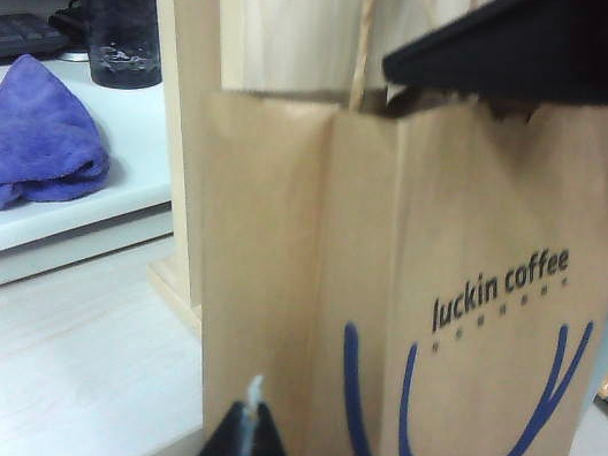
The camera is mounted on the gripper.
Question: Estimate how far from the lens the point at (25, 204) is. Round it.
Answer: 33 cm.

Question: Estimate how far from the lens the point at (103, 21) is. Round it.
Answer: 49 cm.

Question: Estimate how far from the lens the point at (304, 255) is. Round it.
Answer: 18 cm.

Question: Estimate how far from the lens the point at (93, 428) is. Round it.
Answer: 27 cm.

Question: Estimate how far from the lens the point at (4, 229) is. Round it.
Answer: 31 cm.

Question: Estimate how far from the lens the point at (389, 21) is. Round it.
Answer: 24 cm.

